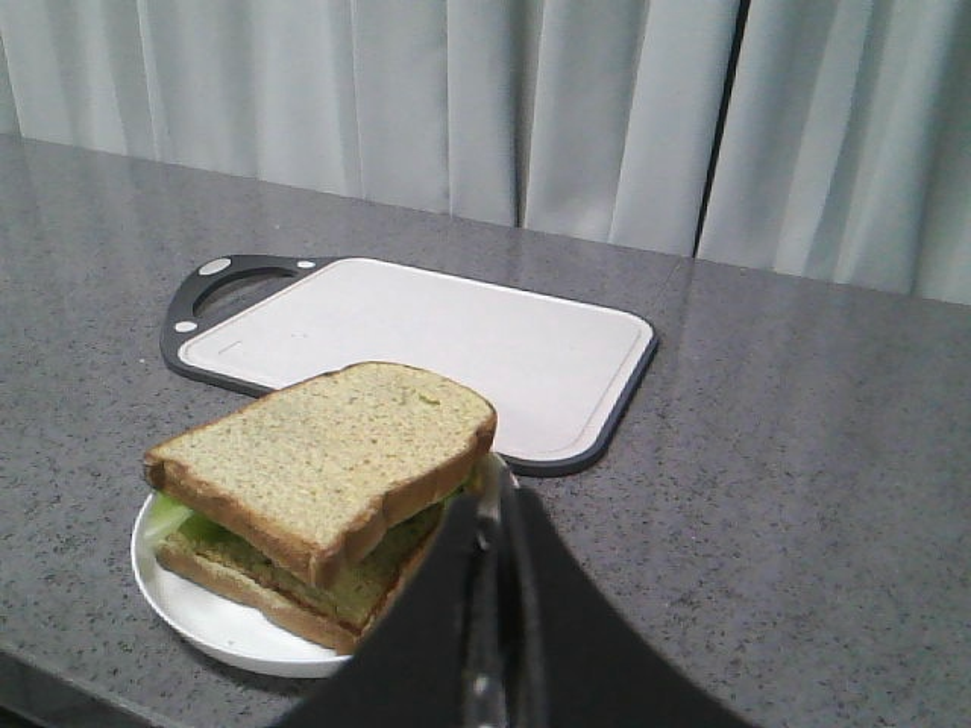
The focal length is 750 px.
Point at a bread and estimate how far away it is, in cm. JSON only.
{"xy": [342, 454], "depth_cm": 33.4}
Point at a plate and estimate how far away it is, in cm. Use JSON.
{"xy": [223, 628], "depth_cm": 31.7}
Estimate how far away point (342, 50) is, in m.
0.832
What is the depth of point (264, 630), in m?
0.319
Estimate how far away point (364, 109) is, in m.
0.849
